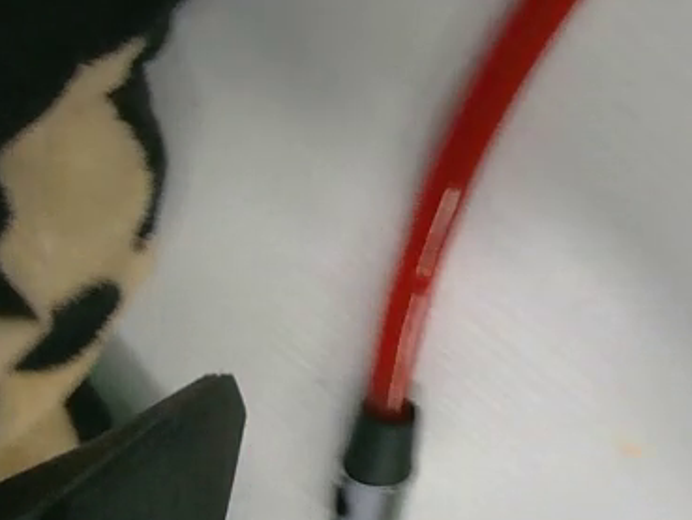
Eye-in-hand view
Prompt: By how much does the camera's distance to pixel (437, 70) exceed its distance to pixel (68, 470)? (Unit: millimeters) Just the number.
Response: 118

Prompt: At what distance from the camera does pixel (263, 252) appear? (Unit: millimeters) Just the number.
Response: 255

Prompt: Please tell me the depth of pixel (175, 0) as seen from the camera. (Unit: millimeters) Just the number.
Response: 184

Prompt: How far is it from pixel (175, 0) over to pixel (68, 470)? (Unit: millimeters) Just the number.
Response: 114

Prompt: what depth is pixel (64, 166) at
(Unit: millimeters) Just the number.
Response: 193

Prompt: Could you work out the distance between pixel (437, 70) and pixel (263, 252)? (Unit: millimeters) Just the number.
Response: 78

